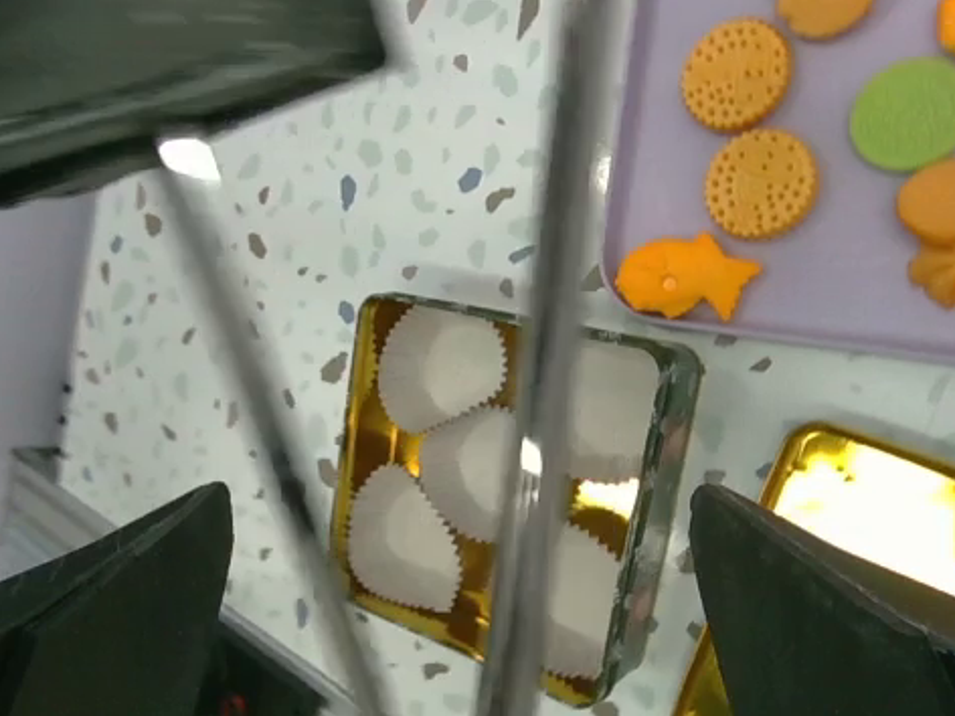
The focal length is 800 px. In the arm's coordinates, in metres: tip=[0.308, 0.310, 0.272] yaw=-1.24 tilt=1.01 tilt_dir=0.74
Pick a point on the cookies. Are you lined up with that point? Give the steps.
Cookies: at (759, 181)
Going straight down, the gripper lands at: (762, 454)
Offset right in the picture: about 0.005 m
Offset up in the picture: about 0.120 m
Picture right, in the arm's axes = (cos(yaw), sin(yaw)) = (cos(-1.24), sin(-1.24)) = (0.325, -0.946)
Picture up, in the arm's axes = (-sin(yaw), cos(yaw)) = (0.946, 0.325)
Move = offset right * picture right + offset up * picture up = 0.005 * (0.325, -0.946) + 0.120 * (0.946, 0.325) = (0.115, 0.034) m
Target = tip + move = (0.308, 0.310) + (0.115, 0.034) = (0.423, 0.344) m
Length of the move = sqrt(0.115^2 + 0.034^2) = 0.120 m
Lined up (within 0.02 m)? 0.120 >= 0.02, so no
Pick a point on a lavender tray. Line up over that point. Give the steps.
Lavender tray: at (826, 312)
Going straight down, the gripper lands at: (762, 454)
Offset right in the picture: about 0.030 m
Offset up in the picture: about 0.063 m
Picture right, in the arm's axes = (cos(yaw), sin(yaw)) = (cos(-1.24), sin(-1.24)) = (0.325, -0.946)
Picture up, in the arm's axes = (-sin(yaw), cos(yaw)) = (0.946, 0.325)
Move = offset right * picture right + offset up * picture up = 0.030 * (0.325, -0.946) + 0.063 * (0.946, 0.325) = (0.069, -0.008) m
Target = tip + move = (0.308, 0.310) + (0.069, -0.008) = (0.377, 0.302) m
Length of the move = sqrt(0.069^2 + (-0.008)^2) = 0.069 m
Lined up already (within 0.02 m)? 0.069 >= 0.02, so no
